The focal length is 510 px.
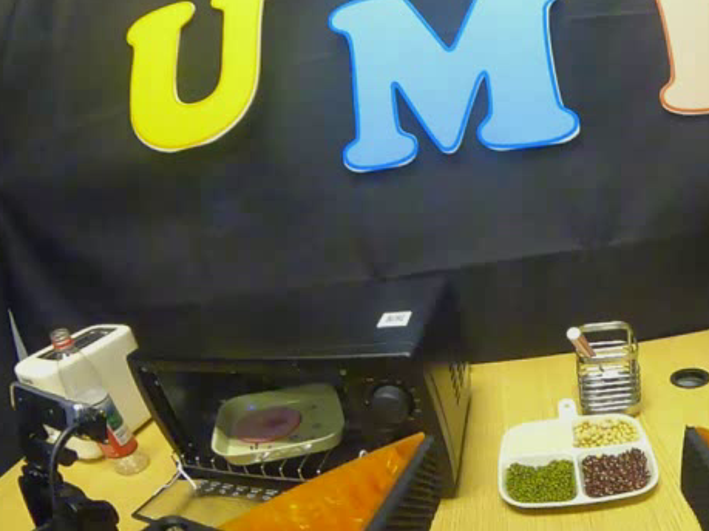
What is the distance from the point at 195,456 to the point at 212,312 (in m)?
0.220

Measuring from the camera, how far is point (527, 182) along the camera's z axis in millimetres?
689

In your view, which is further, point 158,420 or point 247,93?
point 247,93

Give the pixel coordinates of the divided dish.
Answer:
(576, 460)

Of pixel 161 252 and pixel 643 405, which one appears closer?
pixel 643 405

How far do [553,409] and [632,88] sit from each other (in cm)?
54.4

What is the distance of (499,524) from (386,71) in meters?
0.695

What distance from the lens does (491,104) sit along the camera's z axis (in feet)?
2.222

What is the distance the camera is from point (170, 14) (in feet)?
2.700

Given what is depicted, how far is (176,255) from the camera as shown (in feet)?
2.968

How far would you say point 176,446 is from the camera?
1.779ft

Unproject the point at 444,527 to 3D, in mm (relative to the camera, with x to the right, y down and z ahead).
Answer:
(60, 283, 412)

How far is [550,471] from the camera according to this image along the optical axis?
1.432 ft

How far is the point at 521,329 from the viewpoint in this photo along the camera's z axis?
0.739 metres

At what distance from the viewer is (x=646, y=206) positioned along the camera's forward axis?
0.636 meters

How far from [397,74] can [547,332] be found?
514mm

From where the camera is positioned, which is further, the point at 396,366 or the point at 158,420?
the point at 158,420

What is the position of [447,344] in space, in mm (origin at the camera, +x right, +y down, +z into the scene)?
(101, 102, 546)

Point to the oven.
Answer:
(301, 388)
